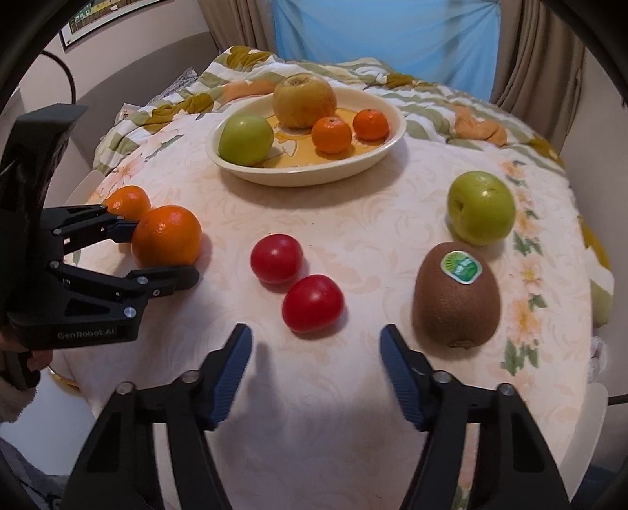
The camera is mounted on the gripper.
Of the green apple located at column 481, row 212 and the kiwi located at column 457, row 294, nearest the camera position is the kiwi.
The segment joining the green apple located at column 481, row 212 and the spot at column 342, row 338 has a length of 0.119 meters.
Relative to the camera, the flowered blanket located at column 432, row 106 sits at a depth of 0.539 meters.
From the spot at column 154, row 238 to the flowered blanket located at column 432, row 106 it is 0.769 meters.
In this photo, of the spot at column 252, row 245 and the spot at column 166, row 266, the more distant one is the spot at column 252, row 245.
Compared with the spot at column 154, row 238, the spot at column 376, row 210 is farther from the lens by 0.040 meters.
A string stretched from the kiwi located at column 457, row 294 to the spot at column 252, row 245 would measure 0.138 meters.
